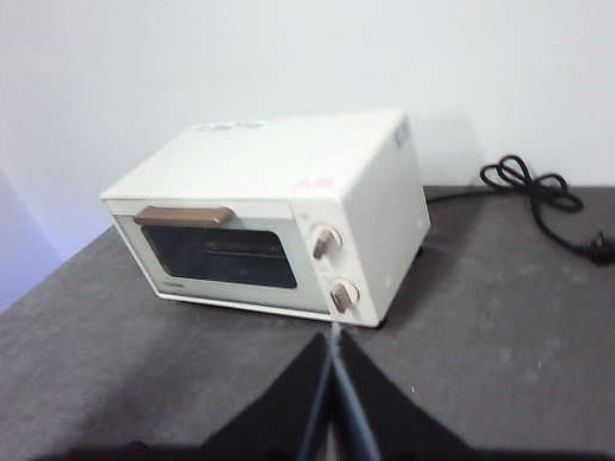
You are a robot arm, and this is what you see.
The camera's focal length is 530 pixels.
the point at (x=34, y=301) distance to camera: 94.1 cm
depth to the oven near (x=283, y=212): 56.8 cm
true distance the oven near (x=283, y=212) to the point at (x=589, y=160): 46.3 cm
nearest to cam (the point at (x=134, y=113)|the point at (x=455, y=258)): The point at (x=455, y=258)
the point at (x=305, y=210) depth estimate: 54.8 cm
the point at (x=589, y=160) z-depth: 74.0 cm
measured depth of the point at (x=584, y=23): 64.2 cm
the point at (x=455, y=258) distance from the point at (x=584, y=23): 33.0 cm
